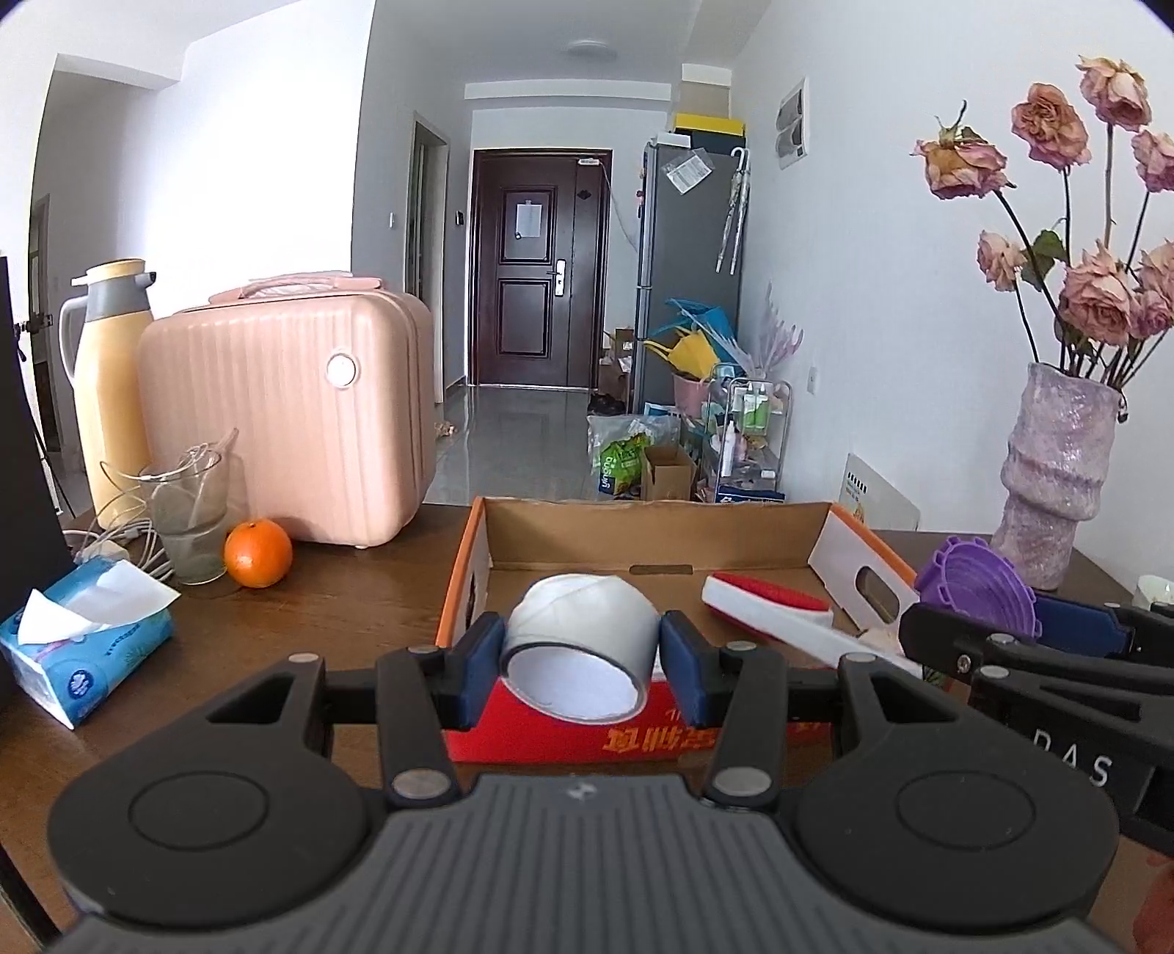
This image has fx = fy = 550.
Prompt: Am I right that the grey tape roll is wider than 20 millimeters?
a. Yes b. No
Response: a.

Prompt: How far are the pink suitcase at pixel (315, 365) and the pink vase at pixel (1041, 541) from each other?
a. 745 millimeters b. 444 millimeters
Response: a.

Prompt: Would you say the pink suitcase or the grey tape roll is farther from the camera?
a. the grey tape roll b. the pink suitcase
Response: b.

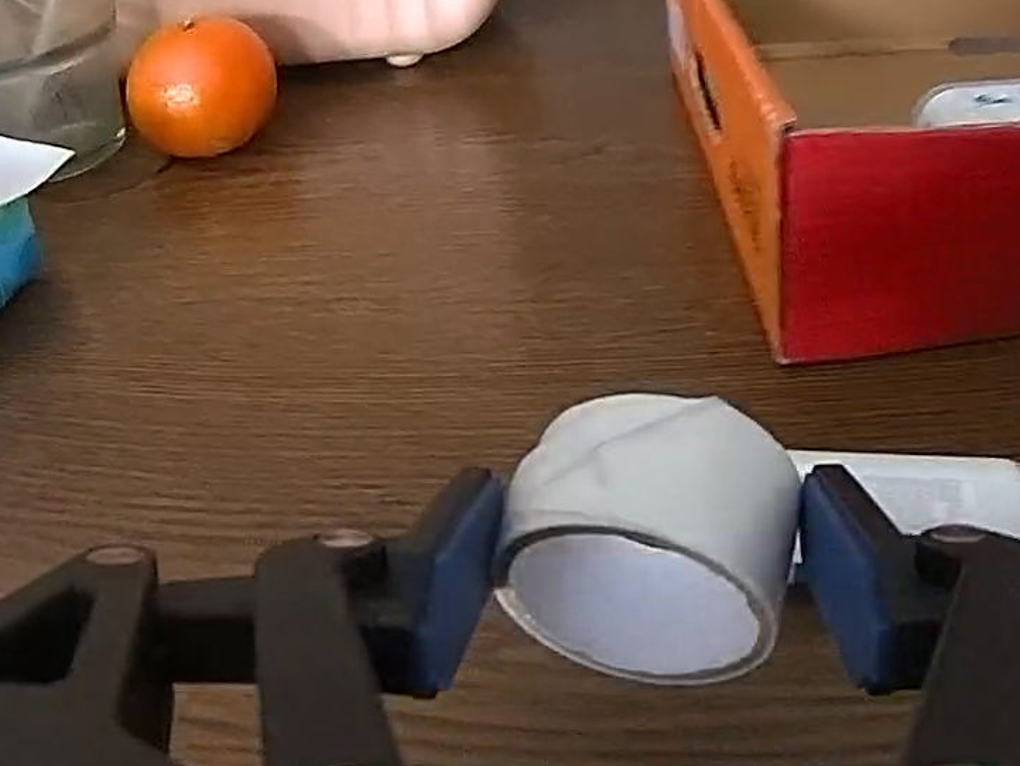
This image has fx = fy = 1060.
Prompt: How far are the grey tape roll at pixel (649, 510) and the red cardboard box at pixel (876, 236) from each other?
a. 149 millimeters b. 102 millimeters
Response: a.

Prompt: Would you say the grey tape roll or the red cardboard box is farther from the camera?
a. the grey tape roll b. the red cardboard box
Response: b.

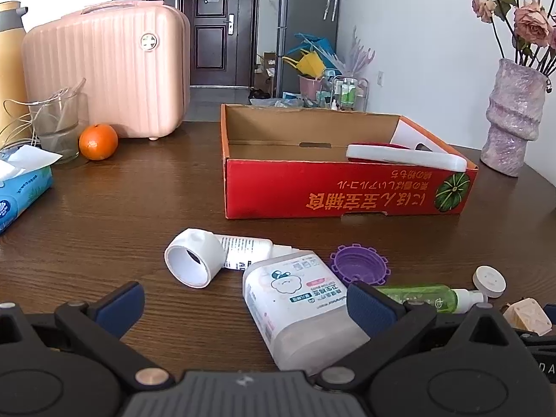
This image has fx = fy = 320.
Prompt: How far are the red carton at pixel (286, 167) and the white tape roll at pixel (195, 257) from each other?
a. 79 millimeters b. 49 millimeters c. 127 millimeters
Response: c.

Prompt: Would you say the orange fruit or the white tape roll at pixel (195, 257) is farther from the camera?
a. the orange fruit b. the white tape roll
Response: a.

